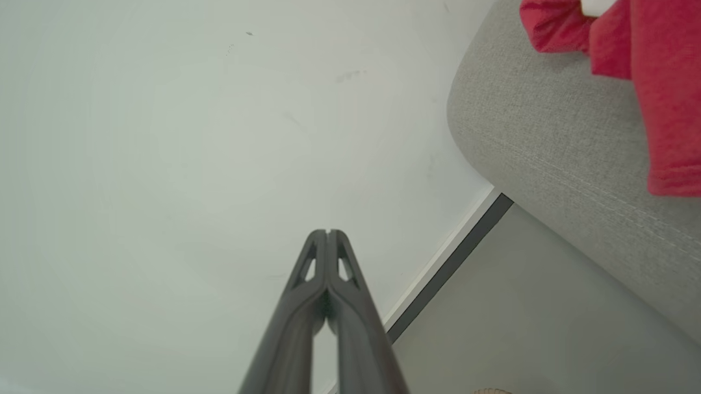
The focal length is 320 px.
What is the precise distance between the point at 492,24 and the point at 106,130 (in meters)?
0.59

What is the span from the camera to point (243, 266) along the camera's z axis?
0.65m

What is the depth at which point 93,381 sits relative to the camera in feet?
2.38

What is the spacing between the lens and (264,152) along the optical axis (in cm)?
56.0

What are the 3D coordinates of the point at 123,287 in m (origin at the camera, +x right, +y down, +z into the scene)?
(-0.489, 0.193, 0.626)

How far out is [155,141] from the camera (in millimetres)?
524

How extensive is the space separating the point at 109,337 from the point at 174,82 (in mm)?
617

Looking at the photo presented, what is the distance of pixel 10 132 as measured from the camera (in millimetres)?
478

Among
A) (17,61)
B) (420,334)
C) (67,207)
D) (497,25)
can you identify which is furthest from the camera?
(420,334)

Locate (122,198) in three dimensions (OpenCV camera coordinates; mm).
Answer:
(-424, 2, 554)

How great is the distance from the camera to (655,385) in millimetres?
367

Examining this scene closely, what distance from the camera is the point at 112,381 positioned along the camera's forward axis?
2.403 feet

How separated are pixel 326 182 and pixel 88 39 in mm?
431

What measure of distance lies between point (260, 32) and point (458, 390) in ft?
2.39

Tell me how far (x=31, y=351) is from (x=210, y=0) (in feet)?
2.94

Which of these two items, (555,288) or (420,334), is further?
(420,334)

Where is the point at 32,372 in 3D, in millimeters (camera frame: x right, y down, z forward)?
(-809, 444, 686)

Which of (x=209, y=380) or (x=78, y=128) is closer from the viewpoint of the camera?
(x=78, y=128)

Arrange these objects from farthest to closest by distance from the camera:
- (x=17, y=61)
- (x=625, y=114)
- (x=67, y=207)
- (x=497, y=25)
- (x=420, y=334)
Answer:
(x=420, y=334), (x=67, y=207), (x=17, y=61), (x=497, y=25), (x=625, y=114)

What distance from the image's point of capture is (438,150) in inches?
24.07

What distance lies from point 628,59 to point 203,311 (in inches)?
30.50

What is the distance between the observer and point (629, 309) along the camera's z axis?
432mm
